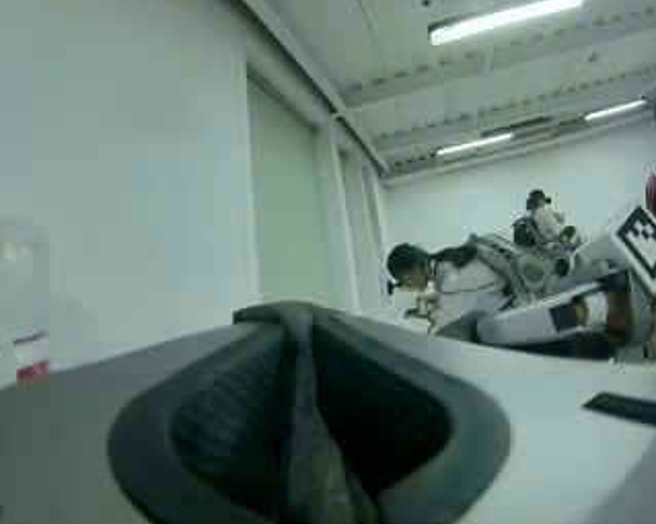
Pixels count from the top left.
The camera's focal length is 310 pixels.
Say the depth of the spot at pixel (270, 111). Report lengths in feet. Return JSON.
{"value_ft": 6.7}
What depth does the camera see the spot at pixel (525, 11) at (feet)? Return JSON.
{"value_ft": 4.5}
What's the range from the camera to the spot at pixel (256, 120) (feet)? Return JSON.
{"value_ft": 6.0}
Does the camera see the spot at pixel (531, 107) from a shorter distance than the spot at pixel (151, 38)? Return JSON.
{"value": false}
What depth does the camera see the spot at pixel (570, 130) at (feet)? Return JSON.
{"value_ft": 13.9}
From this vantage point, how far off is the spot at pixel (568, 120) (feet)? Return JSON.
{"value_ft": 13.7}
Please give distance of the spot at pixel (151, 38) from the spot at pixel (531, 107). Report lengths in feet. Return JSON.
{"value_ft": 15.8}
